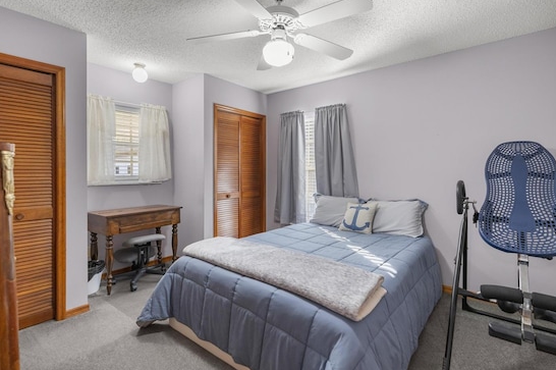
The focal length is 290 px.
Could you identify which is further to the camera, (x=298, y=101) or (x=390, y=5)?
(x=298, y=101)

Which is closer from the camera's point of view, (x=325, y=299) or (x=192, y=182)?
(x=325, y=299)

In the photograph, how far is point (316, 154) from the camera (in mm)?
4065

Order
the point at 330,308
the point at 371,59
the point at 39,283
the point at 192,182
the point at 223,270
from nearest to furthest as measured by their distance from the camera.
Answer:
the point at 330,308 → the point at 223,270 → the point at 39,283 → the point at 371,59 → the point at 192,182

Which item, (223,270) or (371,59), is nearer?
(223,270)

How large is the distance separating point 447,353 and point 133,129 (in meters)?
3.96

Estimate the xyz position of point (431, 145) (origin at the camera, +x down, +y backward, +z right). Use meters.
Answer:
(-0.45, -3.20, 1.72)

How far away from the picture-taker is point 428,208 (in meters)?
3.24

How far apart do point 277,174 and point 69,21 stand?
123 inches

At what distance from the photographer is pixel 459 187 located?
214 cm

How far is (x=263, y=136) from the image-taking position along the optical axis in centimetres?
478

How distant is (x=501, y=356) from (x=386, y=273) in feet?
3.44

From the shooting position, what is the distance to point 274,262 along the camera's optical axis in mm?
2044

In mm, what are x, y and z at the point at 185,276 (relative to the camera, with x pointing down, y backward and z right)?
(707, -2252, -716)

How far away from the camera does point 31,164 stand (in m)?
2.40

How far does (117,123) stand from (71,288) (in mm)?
1995

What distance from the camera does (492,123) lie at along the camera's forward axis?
2.83 m

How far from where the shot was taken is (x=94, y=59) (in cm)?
326

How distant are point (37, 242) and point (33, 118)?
105 centimetres

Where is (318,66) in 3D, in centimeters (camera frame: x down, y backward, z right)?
(-147, -349, 50)

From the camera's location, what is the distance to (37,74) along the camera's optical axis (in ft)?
7.92

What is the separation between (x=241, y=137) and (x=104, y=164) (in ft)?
6.21

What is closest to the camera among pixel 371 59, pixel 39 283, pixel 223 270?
pixel 223 270
